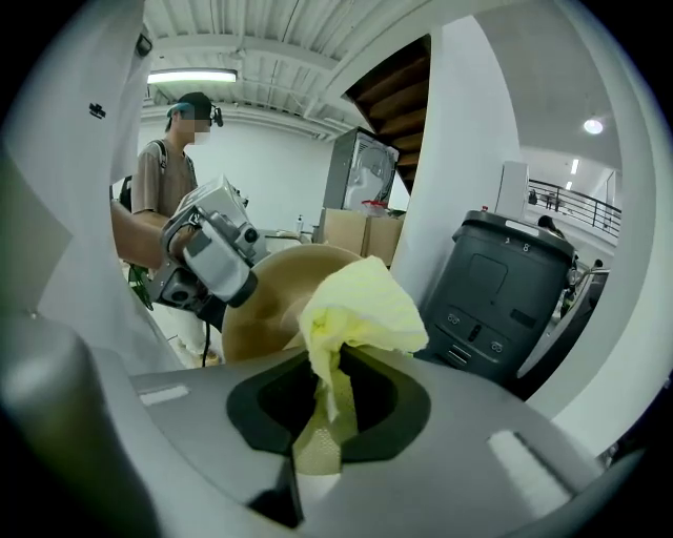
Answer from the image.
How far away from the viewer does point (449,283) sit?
around 65.3 centimetres

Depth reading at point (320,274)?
around 12.1 centimetres

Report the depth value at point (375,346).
around 9.2 centimetres

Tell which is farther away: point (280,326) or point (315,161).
point (315,161)

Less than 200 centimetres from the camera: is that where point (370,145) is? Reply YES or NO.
YES

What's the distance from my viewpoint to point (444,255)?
around 91.8 centimetres

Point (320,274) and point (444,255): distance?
around 107.9 centimetres

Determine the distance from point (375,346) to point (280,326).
around 7.8 centimetres

